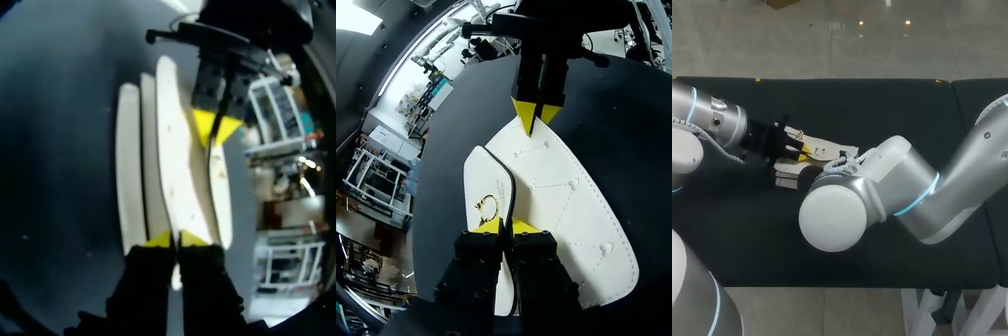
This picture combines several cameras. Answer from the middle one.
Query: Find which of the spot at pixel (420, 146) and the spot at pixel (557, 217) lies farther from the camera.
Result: The spot at pixel (420, 146).
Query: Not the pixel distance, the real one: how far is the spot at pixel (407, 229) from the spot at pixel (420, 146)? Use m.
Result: 2.92 m.
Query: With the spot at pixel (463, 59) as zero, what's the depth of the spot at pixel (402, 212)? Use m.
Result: -1.40 m.
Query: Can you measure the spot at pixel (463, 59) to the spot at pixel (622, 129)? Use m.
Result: 5.60 m.
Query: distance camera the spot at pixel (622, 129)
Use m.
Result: 0.12 m.
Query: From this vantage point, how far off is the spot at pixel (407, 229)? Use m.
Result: 2.80 m.
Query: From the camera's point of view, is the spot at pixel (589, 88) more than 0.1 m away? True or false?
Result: True.
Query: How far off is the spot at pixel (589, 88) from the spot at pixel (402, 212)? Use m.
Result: 3.56 m.
